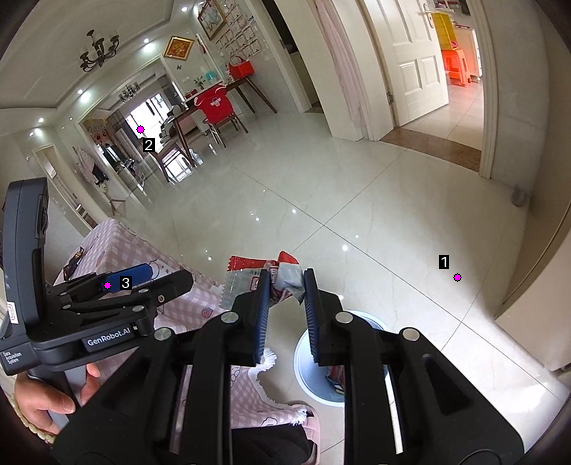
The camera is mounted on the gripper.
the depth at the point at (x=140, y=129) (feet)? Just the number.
13
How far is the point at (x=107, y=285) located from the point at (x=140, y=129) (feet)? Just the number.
18
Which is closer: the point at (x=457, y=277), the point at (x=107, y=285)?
point at (x=107, y=285)
